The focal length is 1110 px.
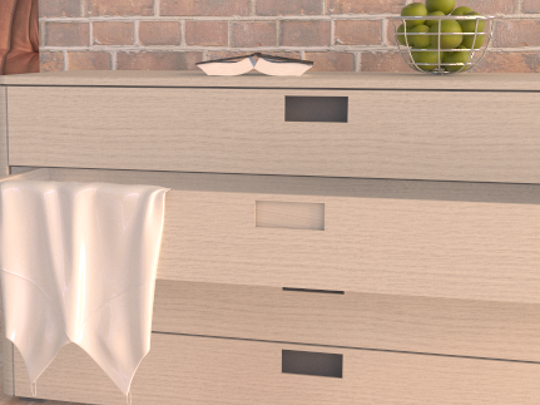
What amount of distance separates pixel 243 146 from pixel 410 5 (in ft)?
1.31

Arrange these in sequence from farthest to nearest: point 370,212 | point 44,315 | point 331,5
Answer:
point 331,5 > point 44,315 > point 370,212

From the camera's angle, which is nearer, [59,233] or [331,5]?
[59,233]

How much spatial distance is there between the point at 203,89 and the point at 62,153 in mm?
286

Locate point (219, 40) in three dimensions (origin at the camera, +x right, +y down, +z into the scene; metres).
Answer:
(-0.11, -0.34, 2.33)

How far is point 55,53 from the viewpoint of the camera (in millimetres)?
2412

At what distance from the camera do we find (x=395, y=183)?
6.48 ft

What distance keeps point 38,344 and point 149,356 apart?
26 centimetres

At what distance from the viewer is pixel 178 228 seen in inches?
67.0

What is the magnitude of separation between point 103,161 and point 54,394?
447 millimetres

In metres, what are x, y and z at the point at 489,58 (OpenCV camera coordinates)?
(0.43, -0.28, 2.22)

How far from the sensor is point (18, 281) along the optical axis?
69.1 inches

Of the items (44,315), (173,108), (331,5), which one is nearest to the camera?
(44,315)

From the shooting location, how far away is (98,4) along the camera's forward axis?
2373 mm

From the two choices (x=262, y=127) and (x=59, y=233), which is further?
(x=262, y=127)

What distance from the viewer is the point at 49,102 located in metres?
1.94

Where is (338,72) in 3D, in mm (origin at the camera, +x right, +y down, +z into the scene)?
(133, -255, 2196)

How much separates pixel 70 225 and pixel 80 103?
0.30 m

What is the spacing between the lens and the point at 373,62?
2.27m

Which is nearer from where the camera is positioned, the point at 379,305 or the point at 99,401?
the point at 379,305

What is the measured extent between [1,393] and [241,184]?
2.03ft

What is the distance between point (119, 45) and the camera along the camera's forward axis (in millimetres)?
2376

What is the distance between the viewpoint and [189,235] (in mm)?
1700
